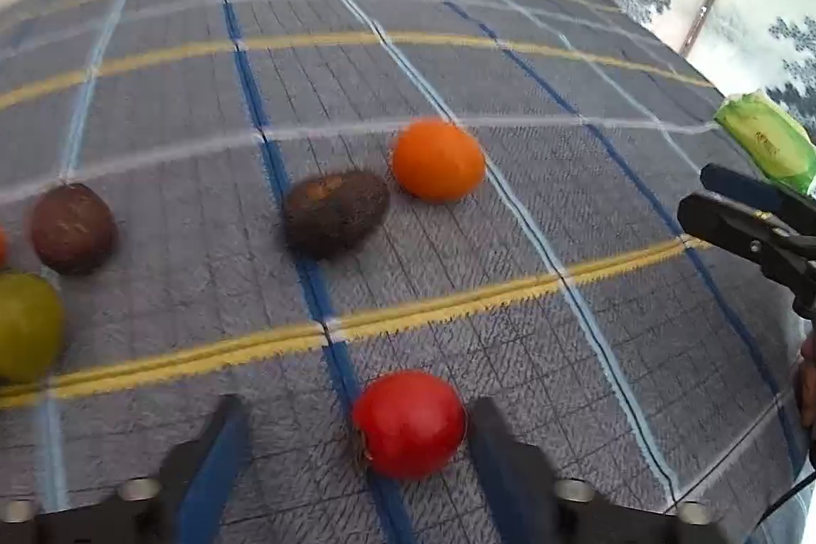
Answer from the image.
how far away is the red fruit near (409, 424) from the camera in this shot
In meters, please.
It's about 0.108 meters away.
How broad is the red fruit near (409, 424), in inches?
The red fruit near (409, 424): about 1.2 inches.
